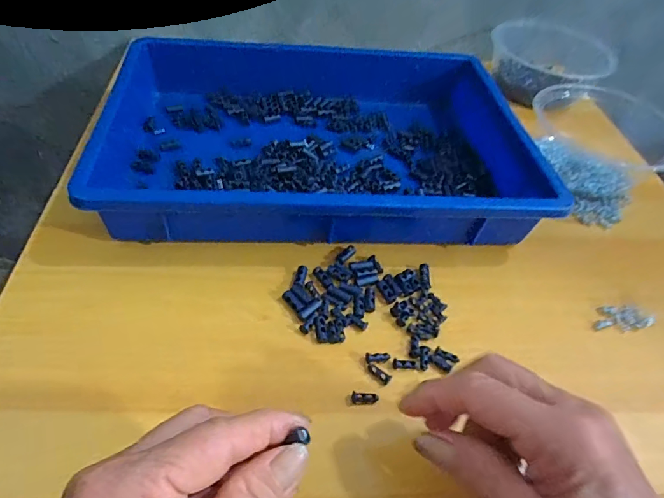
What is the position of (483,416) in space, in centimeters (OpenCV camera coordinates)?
(6.8, 7.6, 20.2)

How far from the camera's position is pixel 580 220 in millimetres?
420

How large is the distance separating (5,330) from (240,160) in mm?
227

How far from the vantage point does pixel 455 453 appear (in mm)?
212

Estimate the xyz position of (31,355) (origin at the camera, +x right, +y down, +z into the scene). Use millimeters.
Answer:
(-190, 67, 262)

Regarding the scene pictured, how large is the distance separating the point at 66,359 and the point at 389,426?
8.14 inches

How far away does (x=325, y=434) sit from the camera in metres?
0.26

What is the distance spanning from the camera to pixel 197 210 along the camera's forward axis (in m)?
0.31

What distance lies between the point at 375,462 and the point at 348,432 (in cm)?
2.2

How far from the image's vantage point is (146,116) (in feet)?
1.42

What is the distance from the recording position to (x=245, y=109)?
45.7 centimetres

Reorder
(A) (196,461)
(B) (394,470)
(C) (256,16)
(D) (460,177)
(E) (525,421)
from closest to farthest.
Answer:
(A) (196,461) < (E) (525,421) < (B) (394,470) < (D) (460,177) < (C) (256,16)

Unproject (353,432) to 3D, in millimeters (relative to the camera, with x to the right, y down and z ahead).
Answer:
(12, 111, 267)

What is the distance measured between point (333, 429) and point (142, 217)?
193 mm

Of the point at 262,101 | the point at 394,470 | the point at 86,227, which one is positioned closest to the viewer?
the point at 394,470

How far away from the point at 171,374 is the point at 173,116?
0.917 feet

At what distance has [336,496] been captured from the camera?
0.24 meters

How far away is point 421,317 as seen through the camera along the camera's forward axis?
0.32m

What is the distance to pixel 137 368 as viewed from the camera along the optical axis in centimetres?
27.1

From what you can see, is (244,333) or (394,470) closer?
(394,470)

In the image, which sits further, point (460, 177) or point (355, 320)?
point (460, 177)

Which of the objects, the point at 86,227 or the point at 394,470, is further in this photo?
the point at 86,227

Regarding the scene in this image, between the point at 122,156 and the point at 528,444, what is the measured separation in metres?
0.37
